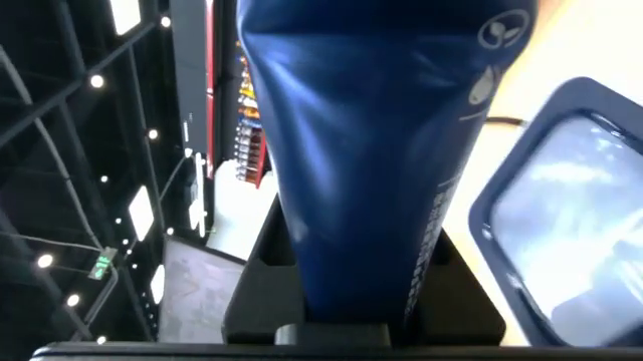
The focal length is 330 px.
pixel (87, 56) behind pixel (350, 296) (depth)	10.2 ft
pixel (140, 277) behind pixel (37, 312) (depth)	4.1 ft
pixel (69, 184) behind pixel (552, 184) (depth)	10.0 ft
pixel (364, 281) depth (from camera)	0.2 ft
